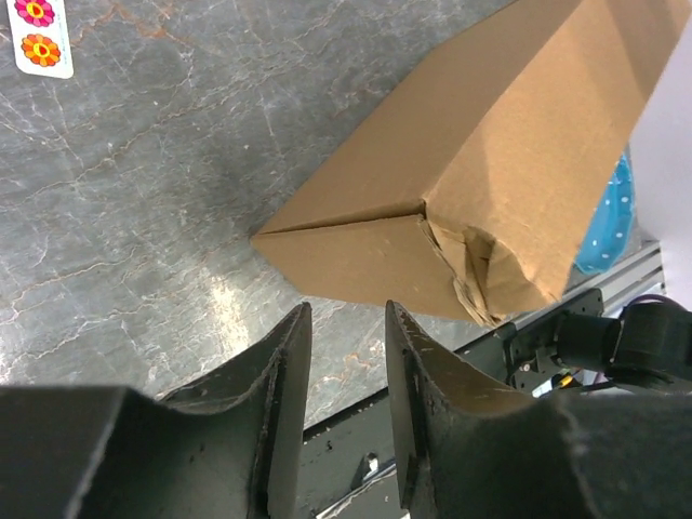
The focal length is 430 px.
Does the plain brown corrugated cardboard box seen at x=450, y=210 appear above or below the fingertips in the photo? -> In the photo, the plain brown corrugated cardboard box seen at x=450, y=210 is above the fingertips.
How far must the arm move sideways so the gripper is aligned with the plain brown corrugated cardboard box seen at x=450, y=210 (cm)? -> 3.5 cm right to line up with the plain brown corrugated cardboard box seen at x=450, y=210.
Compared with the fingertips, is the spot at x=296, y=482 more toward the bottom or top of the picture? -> The spot at x=296, y=482 is closer to the bottom edge than the fingertips.
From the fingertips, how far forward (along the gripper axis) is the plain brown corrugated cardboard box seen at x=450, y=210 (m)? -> Estimated 0.024 m.
